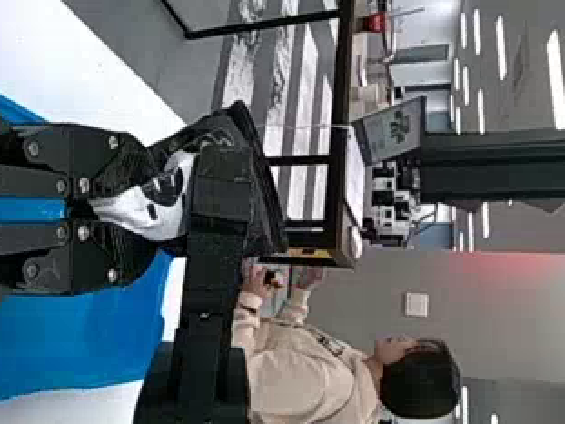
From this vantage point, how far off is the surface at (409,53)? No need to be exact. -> 377in.
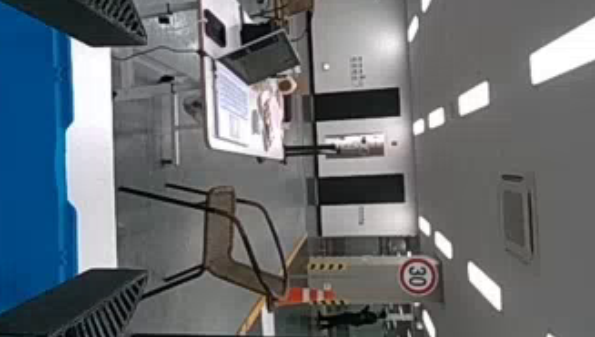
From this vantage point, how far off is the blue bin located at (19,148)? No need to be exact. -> 15in.
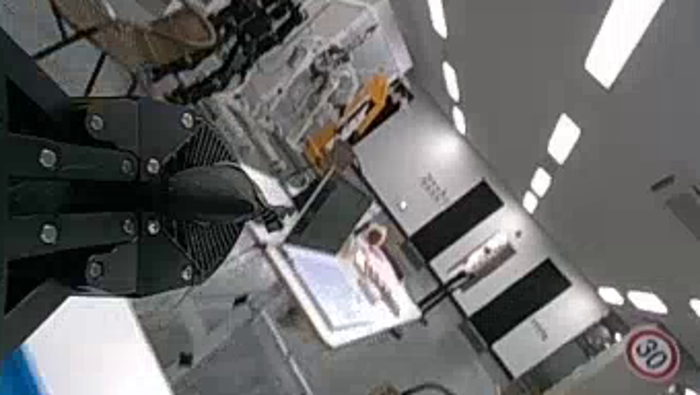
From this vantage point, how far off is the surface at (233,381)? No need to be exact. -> 72in.
